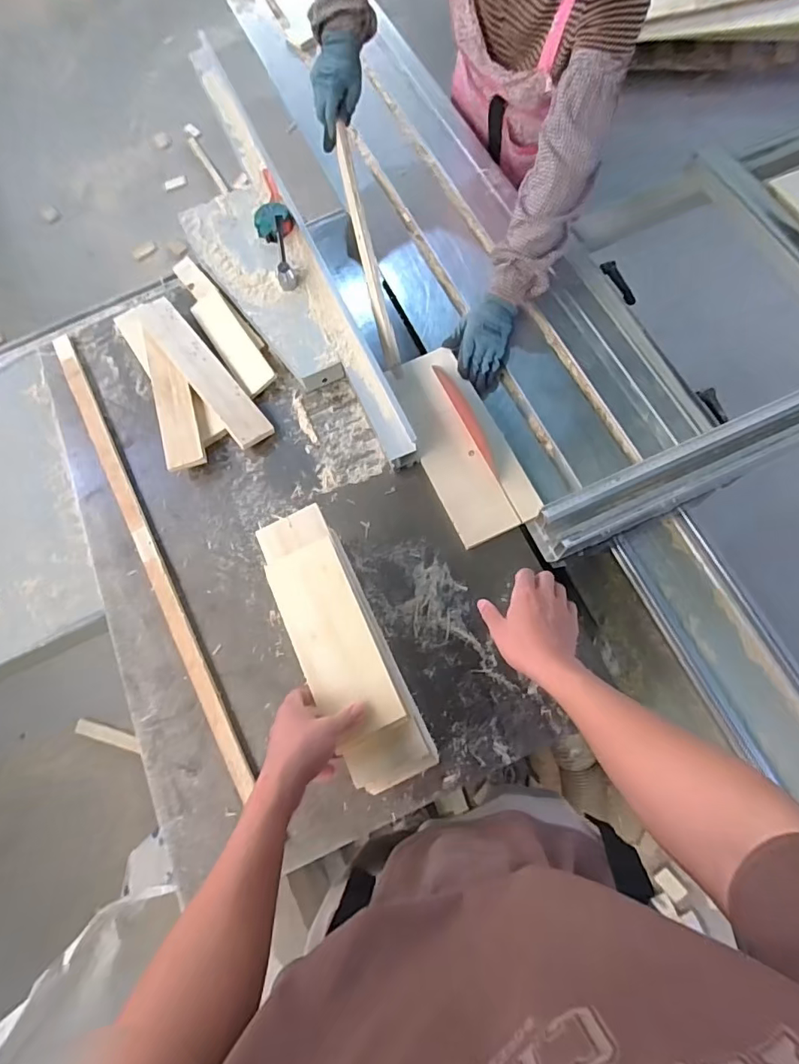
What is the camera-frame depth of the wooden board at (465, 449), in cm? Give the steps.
Opposite edges: (416, 358), (506, 531)
Actual span across the line of sight ~ 31.3 cm
Span in the image = sqrt((506 - 416)**2 + (531 - 358)**2) = 195 px
Focal length ~ 510 px
Depth = focal length * actual span / span in the image = 510 * 31.3 / 195 = 81.9 cm
